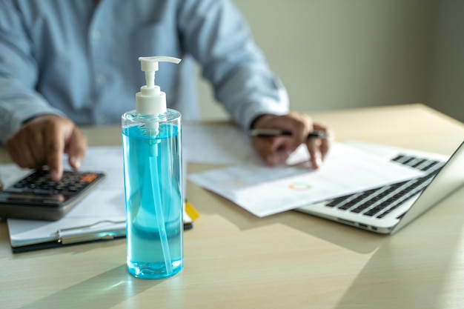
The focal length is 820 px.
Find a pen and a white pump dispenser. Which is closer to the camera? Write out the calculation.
Pen: at (284, 133), depth ≈ 117.0 cm
White pump dispenser: at (150, 90), depth ≈ 77.1 cm
Comparison: 77.1 < 117.0
Answer: white pump dispenser
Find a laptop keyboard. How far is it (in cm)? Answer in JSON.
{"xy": [389, 193], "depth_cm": 99.4}
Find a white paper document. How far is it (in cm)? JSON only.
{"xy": [302, 180], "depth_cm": 105.1}
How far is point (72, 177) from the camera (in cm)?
101.1
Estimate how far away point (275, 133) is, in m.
1.165
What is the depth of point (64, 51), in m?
1.455
